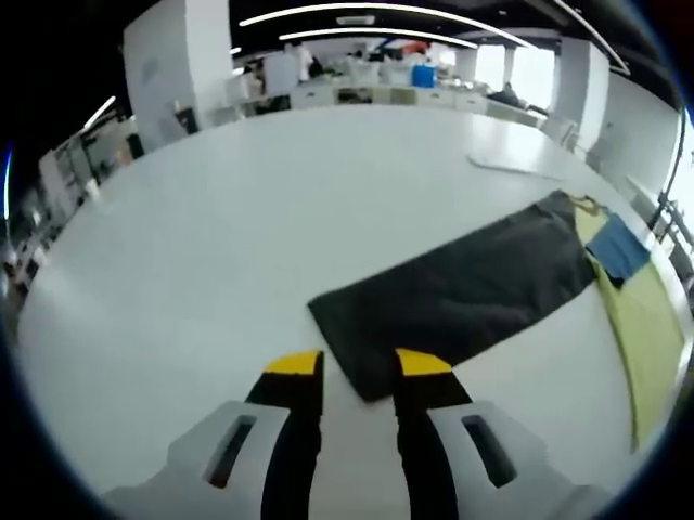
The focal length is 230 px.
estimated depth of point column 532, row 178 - 13.1 inches.
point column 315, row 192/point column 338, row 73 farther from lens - Point column 338, row 73.
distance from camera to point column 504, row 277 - 6.8 inches.
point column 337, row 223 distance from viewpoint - 9.2 inches.
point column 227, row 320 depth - 6.2 inches.
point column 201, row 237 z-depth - 9.0 inches.
